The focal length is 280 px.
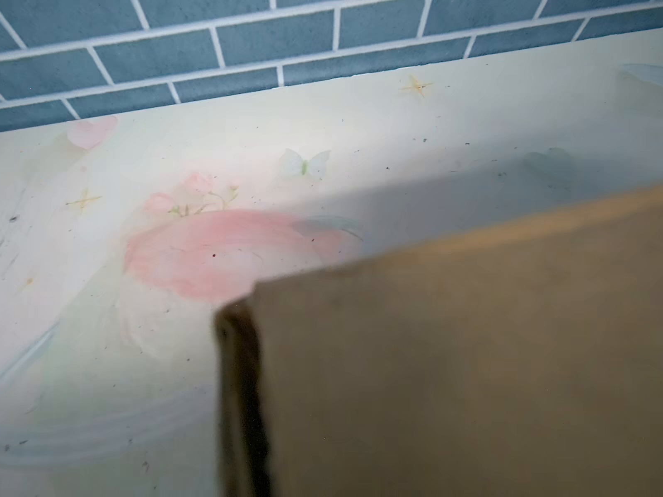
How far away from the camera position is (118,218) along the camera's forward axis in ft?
0.71

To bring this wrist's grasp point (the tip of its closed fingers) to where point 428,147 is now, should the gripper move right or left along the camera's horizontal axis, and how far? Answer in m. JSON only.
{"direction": "right", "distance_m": 0.095}

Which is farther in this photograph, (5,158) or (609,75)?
(609,75)

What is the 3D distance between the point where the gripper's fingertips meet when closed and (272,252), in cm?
13.1

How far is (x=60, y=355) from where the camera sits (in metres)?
0.16

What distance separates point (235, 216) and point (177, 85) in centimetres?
20.8

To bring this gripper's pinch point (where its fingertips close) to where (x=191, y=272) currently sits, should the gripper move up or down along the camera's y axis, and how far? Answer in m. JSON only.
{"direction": "up", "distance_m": 0.041}

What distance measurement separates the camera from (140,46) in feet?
0.92

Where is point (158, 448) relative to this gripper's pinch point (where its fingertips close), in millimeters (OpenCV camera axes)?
(-82, 45, 46)

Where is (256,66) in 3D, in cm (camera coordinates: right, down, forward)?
(-8.8, -19.1, 32.4)

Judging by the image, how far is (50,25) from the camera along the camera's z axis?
0.821 ft

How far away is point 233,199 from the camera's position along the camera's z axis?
22.9 cm

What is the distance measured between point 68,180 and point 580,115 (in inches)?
18.44

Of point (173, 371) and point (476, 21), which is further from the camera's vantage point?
point (476, 21)

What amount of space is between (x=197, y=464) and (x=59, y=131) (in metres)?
0.34

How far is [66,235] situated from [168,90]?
199 mm

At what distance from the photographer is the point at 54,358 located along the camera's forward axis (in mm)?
156

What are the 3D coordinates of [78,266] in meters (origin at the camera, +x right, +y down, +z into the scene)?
(-0.198, 0.013, 0.191)

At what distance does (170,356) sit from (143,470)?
5.7 centimetres

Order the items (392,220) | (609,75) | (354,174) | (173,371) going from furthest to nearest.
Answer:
(609,75) > (354,174) > (392,220) > (173,371)

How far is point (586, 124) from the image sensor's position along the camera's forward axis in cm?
28.2

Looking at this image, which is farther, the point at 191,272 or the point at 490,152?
the point at 490,152

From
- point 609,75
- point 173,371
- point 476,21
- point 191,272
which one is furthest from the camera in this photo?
point 476,21

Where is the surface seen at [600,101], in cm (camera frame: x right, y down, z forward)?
(23.6, -12.1, 29.8)

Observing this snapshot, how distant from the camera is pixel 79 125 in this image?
27.7 cm

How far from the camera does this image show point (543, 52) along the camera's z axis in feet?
1.12

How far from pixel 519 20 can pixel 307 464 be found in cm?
45.2
